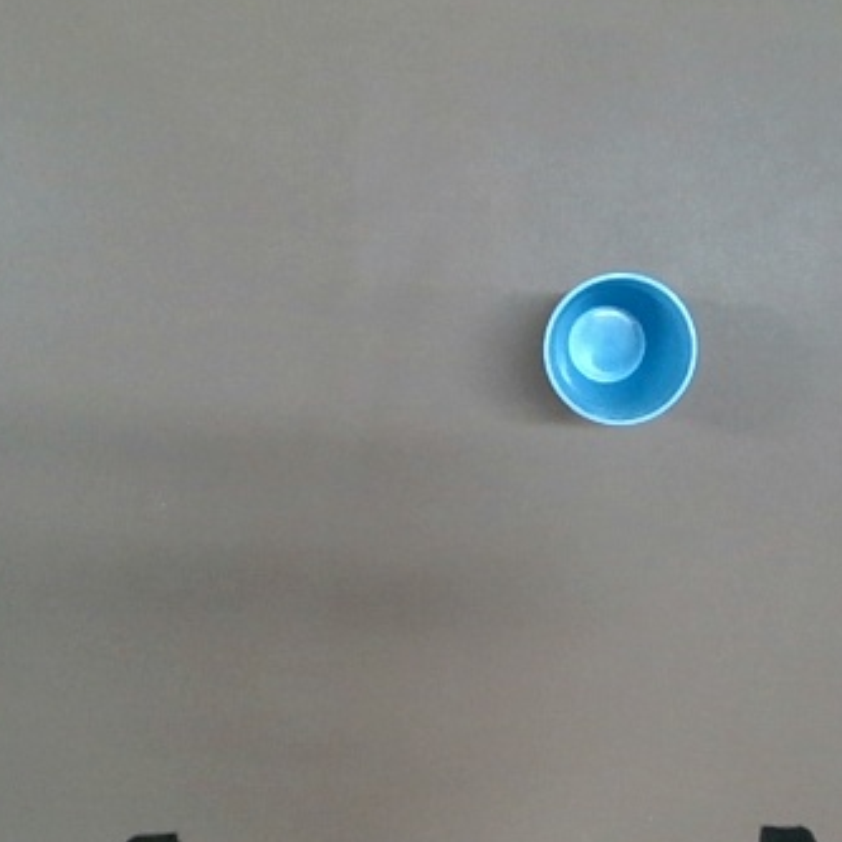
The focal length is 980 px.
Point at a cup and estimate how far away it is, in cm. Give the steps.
Pixel: (618, 347)
Edge pixels: (620, 274), (620, 423)
Apparent size = 423 - 274 = 149 px
True size: about 8.5 cm
Distance from the camera = focal length * true size / apparent size = 980 * 8.5 / 149 = 55.9 cm
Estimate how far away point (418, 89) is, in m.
0.582
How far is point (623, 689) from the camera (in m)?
0.648
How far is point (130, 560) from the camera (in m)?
0.637
